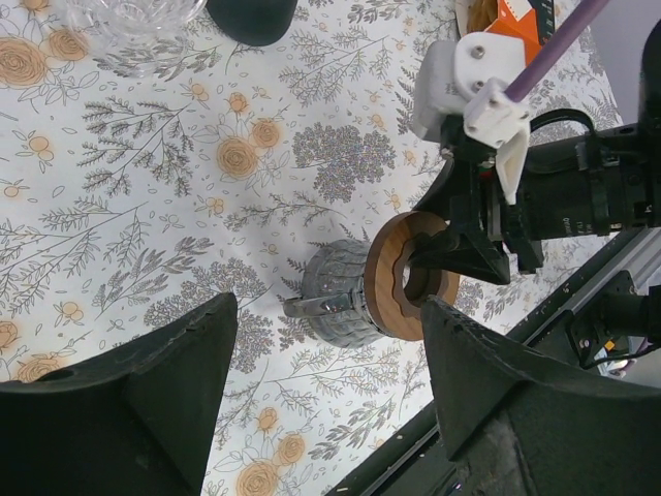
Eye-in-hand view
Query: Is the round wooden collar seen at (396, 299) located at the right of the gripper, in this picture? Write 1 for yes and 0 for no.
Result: 1
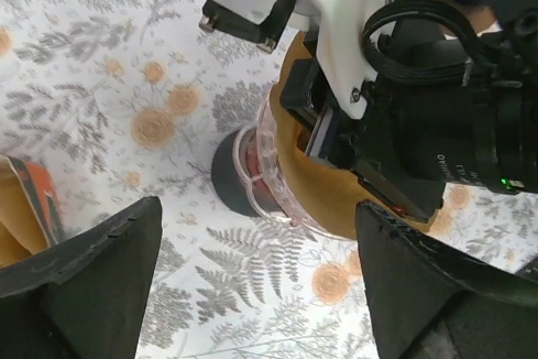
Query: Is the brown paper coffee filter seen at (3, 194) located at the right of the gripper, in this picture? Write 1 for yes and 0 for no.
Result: 0
